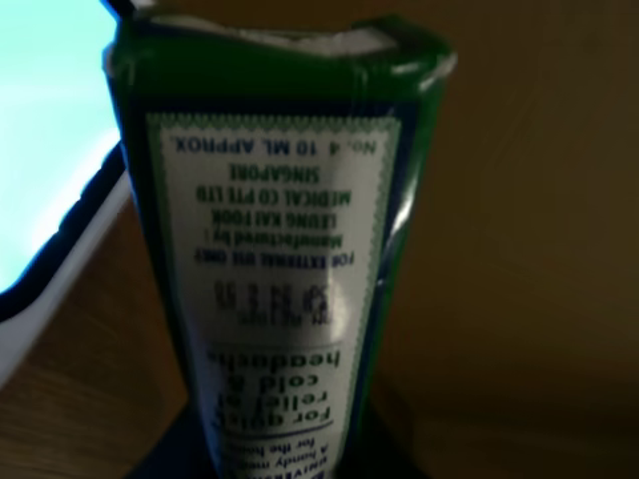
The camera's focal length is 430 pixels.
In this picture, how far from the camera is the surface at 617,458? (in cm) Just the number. 65.4
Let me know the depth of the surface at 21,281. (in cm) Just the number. 9.2
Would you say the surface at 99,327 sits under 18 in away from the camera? yep
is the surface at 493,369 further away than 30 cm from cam yep
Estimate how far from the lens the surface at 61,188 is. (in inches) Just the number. 3.8
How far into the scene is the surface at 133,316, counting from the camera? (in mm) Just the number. 207
